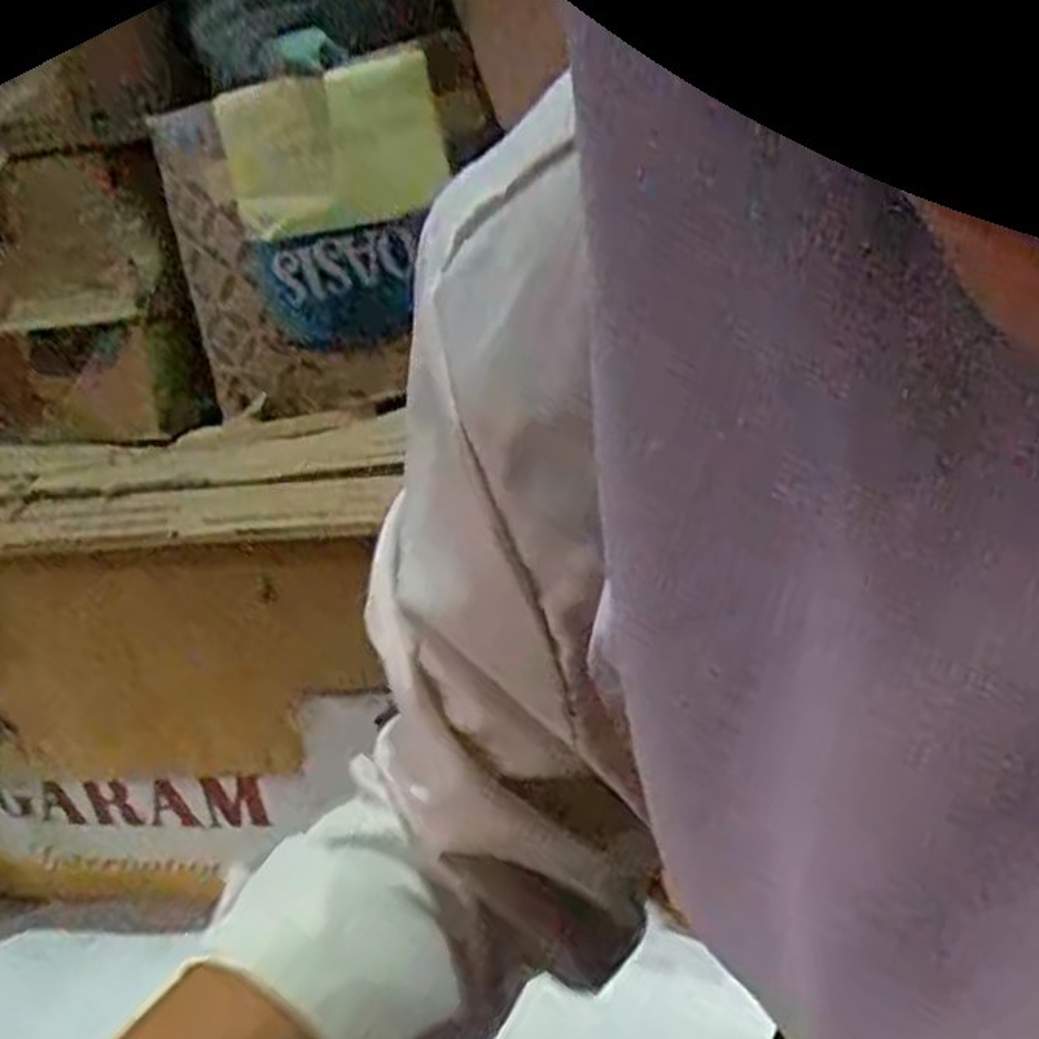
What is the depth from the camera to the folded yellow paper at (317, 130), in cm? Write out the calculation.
Opposite edges: (228, 174), (440, 121)
Actual span across the view ≈ 13.2 cm
Span in the image = √((440 - 228)² + (174 - 121)²) = 219 px
Focal length ≈ 1100 px
Distance from the camera = focal length × actual span / span in the image = 1100 × 13.2 / 219 = 66.3 cm
